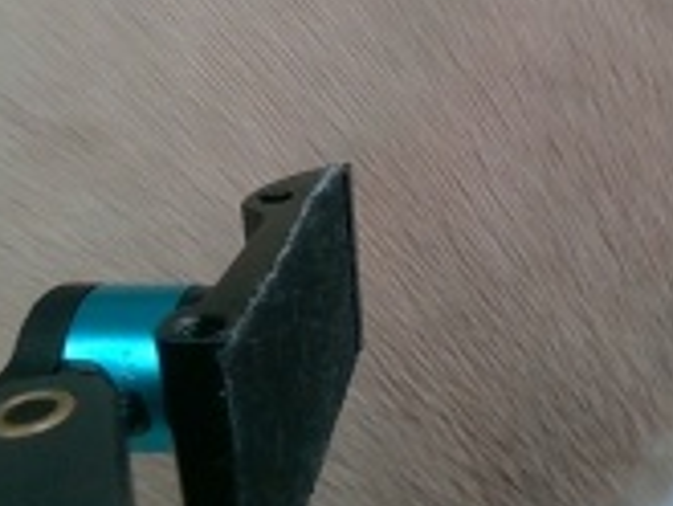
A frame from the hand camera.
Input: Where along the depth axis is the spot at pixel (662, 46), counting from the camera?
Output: Maybe 0.165 m.
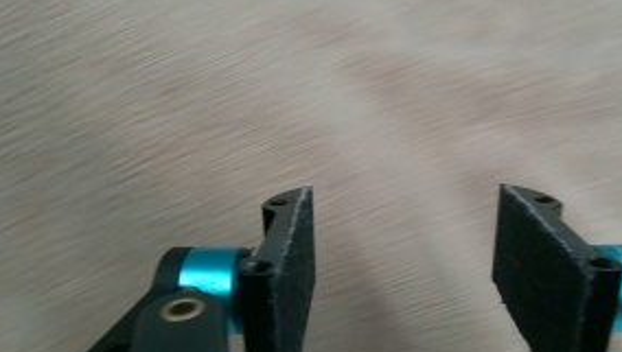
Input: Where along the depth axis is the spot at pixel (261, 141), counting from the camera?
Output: Maybe 0.201 m.
